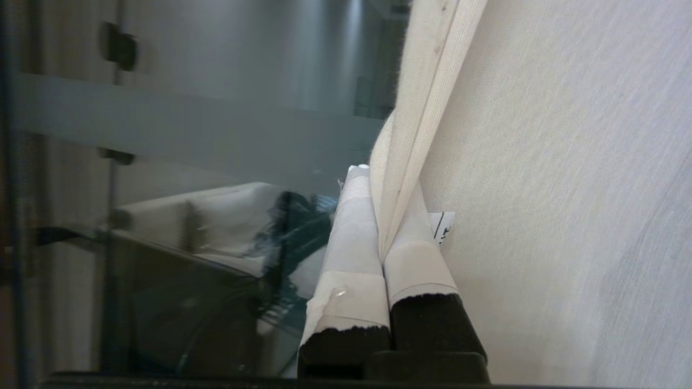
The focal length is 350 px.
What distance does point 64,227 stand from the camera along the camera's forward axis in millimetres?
499

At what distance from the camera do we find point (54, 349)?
20.88 inches

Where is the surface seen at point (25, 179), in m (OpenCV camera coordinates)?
(-0.442, -0.028, 0.476)

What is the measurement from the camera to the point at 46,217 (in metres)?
0.490

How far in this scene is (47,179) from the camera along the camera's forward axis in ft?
1.573

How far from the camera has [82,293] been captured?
0.516 m

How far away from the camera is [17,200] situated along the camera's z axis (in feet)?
1.566

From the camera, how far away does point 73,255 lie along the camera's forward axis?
506mm

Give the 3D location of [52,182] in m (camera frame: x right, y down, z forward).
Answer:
(-0.410, -0.024, 0.481)

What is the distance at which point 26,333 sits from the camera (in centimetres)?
50.8

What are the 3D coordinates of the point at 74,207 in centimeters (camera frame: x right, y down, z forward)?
(-38.5, 1.1, 49.0)

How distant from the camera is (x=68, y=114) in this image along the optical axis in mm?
435
